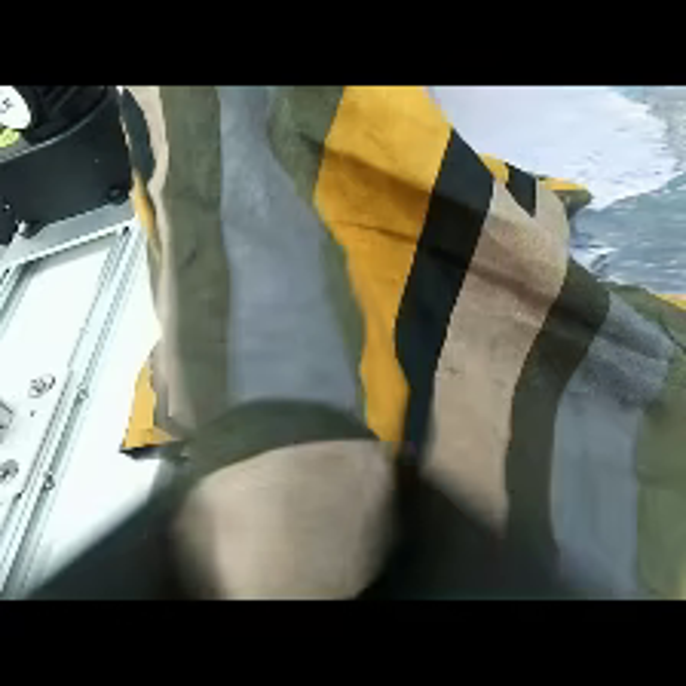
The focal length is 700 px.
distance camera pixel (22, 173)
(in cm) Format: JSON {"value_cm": 62.0}
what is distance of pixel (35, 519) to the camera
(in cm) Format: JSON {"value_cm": 43.4}
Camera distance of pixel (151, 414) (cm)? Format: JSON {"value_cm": 43.5}
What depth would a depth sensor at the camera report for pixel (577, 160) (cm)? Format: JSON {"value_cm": 40.4}
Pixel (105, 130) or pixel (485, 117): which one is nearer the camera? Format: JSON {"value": "pixel (485, 117)"}
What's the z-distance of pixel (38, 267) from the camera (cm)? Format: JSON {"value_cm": 65.1}
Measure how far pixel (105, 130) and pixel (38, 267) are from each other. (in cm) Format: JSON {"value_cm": 14.1}
